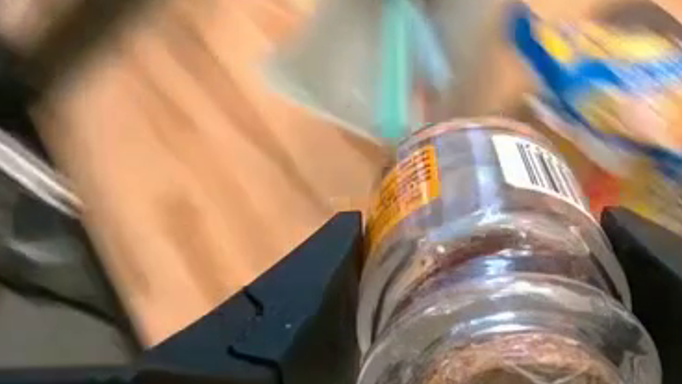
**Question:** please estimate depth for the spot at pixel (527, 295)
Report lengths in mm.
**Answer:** Roughly 68mm.

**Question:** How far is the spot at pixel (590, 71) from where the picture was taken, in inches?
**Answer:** Depth: 10.7in.

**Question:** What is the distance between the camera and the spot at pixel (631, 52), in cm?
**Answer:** Roughly 28.3cm.

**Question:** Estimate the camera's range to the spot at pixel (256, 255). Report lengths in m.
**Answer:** Estimated at 0.497m.

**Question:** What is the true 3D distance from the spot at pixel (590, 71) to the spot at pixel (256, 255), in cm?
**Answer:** Somewhere around 31.0cm.

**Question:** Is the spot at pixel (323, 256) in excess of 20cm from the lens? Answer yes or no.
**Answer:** No

